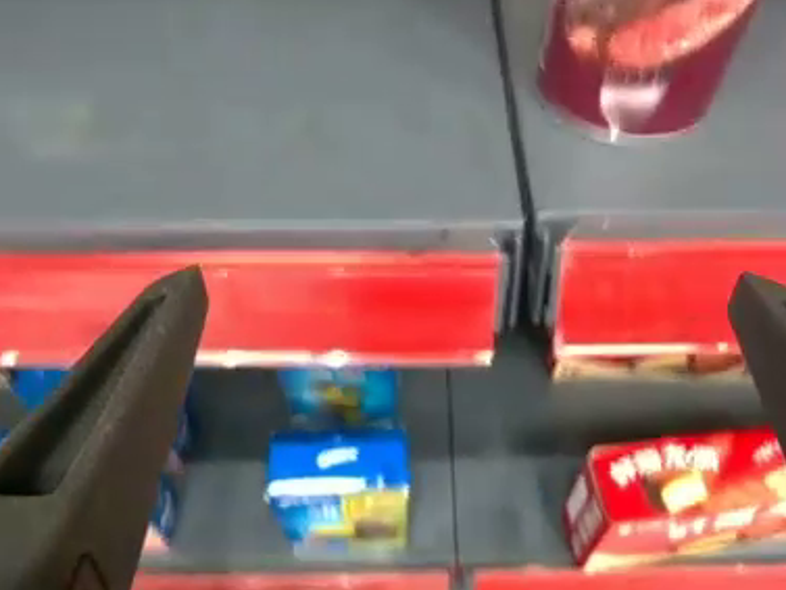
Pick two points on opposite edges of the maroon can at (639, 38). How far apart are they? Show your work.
Actual span ≈ 6.1 cm
Opposite edges: (545, 38), (739, 38)
Span in the image = 739 - 545 = 194 px
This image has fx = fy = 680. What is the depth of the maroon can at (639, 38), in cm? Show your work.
Depth = focal length * actual span / span in the image = 680 * 6.1 / 194 = 21.4 cm
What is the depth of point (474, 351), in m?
0.23
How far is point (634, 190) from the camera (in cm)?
22.6
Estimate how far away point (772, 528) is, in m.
0.53
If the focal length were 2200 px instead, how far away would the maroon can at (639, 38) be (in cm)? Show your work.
Depth = focal length * actual span / span in the image = 2200 * 6.1 / 194 = 69.2 cm
